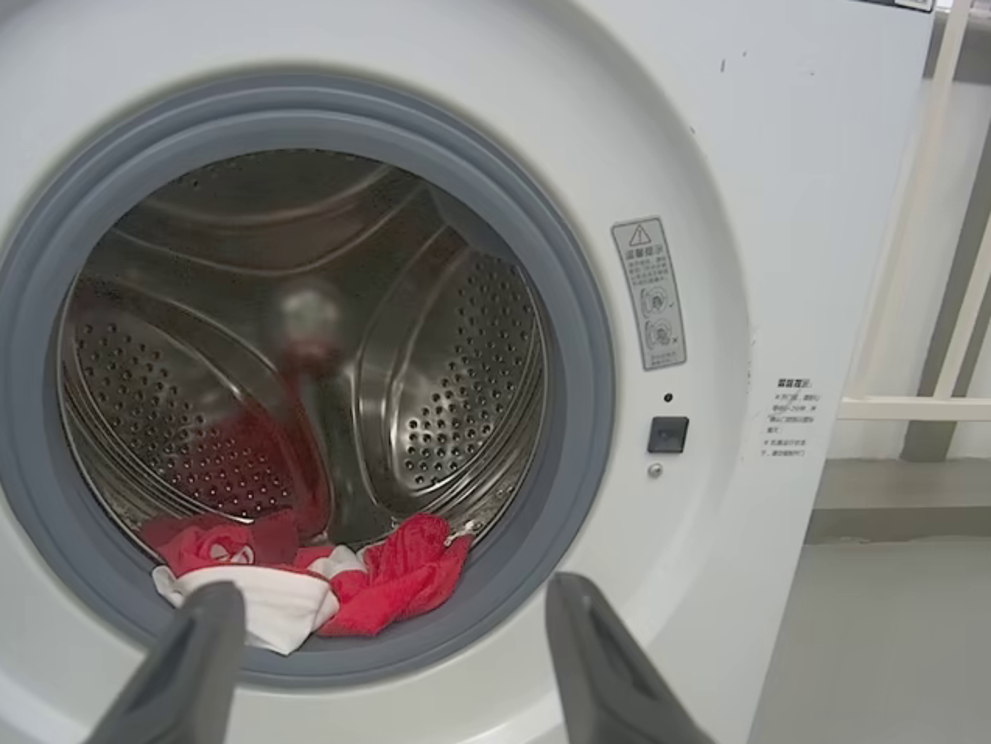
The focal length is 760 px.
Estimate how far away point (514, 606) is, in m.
0.444
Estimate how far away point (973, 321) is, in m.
1.155
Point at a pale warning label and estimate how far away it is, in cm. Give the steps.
Pixel: (637, 237)
Endpoints: (636, 221), (668, 364)
Apparent span = √((668 − 636)² + (364 − 221)²) = 147 px
Real span ≈ 7.6 cm
Distance = focal length × real span ÷ apparent span = 760 × 7.6 ÷ 147 = 39.3 cm
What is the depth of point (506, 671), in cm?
46.4
